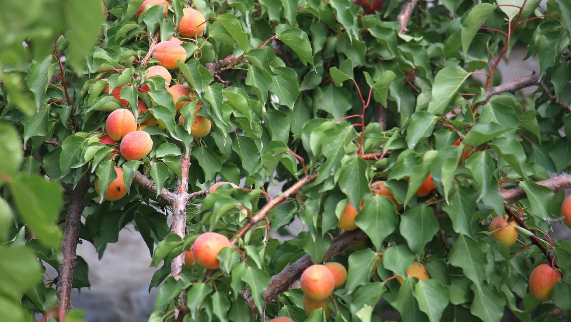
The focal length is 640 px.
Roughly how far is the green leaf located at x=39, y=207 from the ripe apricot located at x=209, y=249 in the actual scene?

Approx. 271 mm.

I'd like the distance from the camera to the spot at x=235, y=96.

Approx. 980 mm.

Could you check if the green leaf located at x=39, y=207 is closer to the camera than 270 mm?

No.

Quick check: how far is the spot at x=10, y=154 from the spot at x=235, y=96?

Approx. 476 mm.

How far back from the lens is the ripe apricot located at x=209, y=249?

Approx. 775 mm.

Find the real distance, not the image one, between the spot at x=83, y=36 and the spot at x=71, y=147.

Approx. 483 mm.

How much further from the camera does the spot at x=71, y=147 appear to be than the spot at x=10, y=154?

Approx. 422 mm.

